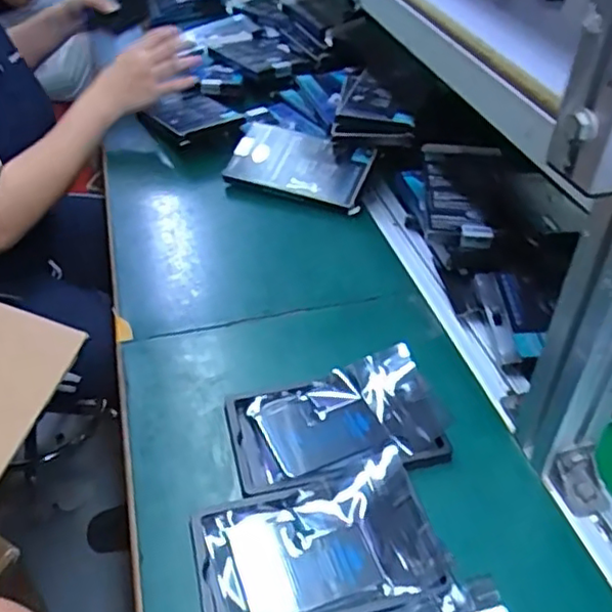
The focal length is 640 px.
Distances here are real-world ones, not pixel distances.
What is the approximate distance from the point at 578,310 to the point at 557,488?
0.150 metres

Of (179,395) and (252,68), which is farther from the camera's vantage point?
(252,68)

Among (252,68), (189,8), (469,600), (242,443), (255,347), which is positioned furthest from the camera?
(189,8)

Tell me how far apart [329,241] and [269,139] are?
0.177 metres

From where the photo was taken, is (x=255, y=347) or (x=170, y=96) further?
(x=170, y=96)

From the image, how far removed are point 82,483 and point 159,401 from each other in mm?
800

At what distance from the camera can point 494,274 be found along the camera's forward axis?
61.2 centimetres

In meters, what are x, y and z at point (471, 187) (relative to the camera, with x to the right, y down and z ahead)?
(0.175, -0.126, 0.691)

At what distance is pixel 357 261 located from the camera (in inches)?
26.58

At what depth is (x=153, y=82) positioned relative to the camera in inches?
32.49

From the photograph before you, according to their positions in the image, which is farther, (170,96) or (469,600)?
(170,96)

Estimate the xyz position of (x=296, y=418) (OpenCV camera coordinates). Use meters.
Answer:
(-0.009, 0.090, 0.528)

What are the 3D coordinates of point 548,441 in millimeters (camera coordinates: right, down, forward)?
(172, 96, 484)

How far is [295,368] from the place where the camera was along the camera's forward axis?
559 millimetres

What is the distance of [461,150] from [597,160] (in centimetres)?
44.7

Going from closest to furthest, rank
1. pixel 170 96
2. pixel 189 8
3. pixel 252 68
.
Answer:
1. pixel 170 96
2. pixel 252 68
3. pixel 189 8

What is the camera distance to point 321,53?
948 millimetres

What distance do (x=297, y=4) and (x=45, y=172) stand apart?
0.606 meters

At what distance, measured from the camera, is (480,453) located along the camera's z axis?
0.510 meters

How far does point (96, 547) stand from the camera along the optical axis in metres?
1.211

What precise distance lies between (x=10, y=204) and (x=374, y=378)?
486 mm

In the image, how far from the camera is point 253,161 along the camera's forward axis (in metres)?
0.771

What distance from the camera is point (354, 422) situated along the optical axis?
527 mm
